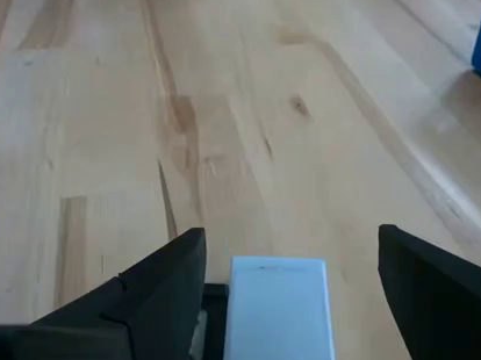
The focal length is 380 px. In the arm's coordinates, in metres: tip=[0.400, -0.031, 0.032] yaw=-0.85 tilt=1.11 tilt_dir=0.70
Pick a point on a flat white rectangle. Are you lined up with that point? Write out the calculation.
Flat white rectangle: pixel (278, 325)
Spot straight below the gripper: (292, 297)
Error right in the image ≈ -0.005 m
Error up in the image ≈ -0.010 m
Image right, in the arm's axes = (cos(yaw), sin(yaw)) = (cos(-0.85), sin(-0.85)) = (0.660, -0.751)
Image up, in the arm's axes = (-sin(yaw), cos(yaw)) = (0.751, 0.660)
Move = error right × image right + error up × image up = -0.005 × (0.660, -0.751) + (-0.010) × (0.751, 0.660) = (-0.011, -0.003) m
New position = tip + move = (0.400, -0.031) + (-0.011, -0.003) = (0.389, -0.034) m
Length of the move = √((-0.011)² + (-0.003)²) = 0.011 m
Lined up (within 0.02 m)? 0.011 < 0.02, so yes
